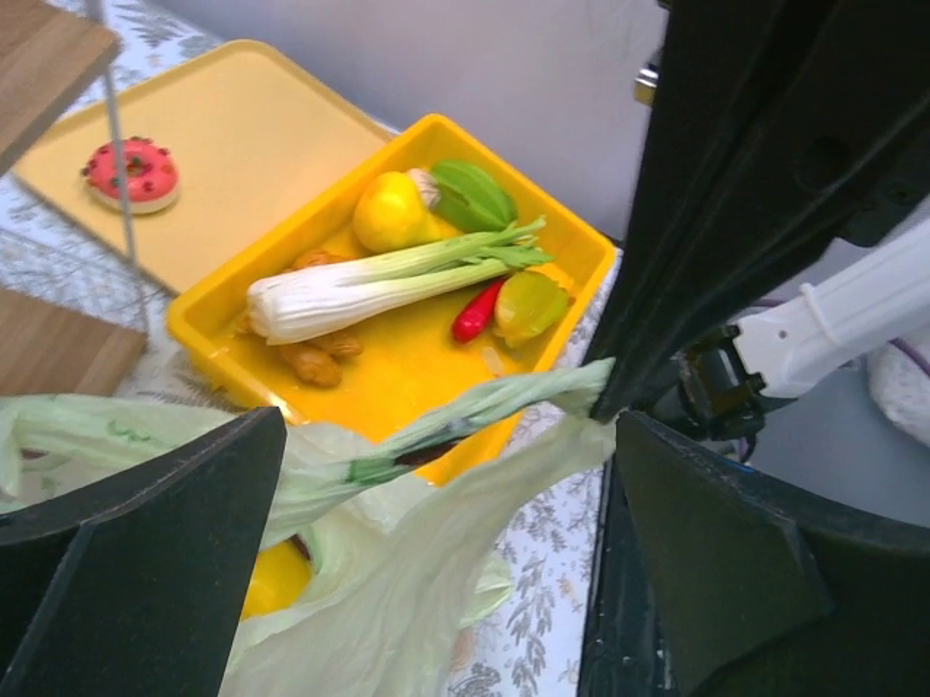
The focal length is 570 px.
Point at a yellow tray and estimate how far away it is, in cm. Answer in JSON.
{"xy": [259, 137], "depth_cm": 56.6}
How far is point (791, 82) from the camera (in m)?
0.099
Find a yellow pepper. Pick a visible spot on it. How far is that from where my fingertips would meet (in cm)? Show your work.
Where the fingertips would meet: at (448, 422), depth: about 14.9 cm
Yellow pepper: at (531, 304), depth: about 53.2 cm
Forward = object depth - fingertip depth = 53.2 - 14.9 = 38.3 cm
Right of the fingertips: about 7.3 cm
Down from the fingertips: about -6.4 cm
Distance = sqrt(forward^2 + right^2 + down^2) = sqrt(38.3^2 + 7.3^2 + (-6.4)^2) = 39.5 cm
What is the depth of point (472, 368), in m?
0.526
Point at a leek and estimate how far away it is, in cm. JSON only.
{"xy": [298, 305], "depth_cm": 41.2}
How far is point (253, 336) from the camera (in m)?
0.458
